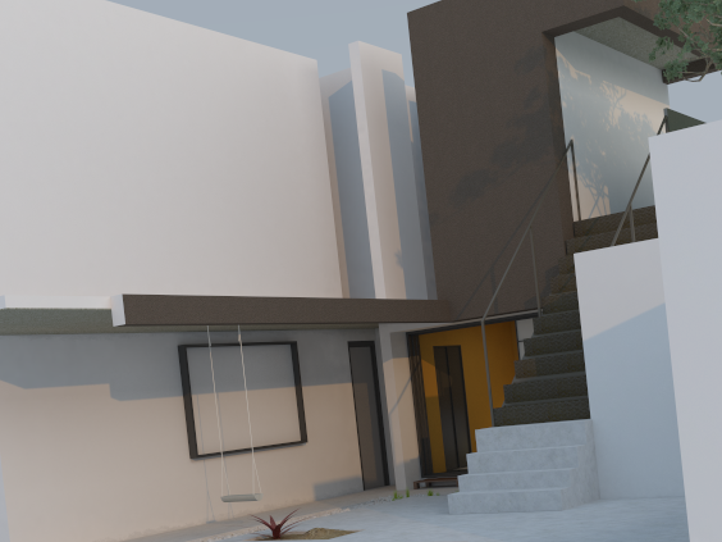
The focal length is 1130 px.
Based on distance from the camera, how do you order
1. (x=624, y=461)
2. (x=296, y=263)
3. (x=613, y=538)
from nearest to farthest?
(x=613, y=538), (x=624, y=461), (x=296, y=263)

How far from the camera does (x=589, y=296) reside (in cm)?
1027

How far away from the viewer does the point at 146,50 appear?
517 inches

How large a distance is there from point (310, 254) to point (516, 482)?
5679mm

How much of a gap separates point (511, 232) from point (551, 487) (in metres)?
4.13

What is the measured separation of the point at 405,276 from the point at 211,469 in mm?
3903

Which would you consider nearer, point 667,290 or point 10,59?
point 667,290

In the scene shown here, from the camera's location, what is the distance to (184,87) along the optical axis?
44.4 feet

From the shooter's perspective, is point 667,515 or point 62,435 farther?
point 62,435

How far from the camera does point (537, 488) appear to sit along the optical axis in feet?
32.2

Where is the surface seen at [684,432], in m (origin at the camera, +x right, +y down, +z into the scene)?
(1.60, 0.79, 5.55)

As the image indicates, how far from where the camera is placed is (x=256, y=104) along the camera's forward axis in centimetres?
1450

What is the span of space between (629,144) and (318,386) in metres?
5.01

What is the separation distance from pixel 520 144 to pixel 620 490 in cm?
468

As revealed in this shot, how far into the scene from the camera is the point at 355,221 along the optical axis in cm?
1602

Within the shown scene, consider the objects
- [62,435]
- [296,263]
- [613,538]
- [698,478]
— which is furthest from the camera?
[296,263]

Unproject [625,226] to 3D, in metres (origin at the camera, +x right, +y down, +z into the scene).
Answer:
(2.92, -0.49, 12.65)

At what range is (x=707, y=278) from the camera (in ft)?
18.1

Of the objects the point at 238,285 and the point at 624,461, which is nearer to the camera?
the point at 624,461

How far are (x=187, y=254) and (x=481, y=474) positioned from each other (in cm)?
468

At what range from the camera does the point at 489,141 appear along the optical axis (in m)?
13.4

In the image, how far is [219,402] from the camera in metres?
13.1

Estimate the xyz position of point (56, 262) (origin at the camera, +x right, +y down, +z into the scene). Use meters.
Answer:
(-3.08, -0.08, 11.60)
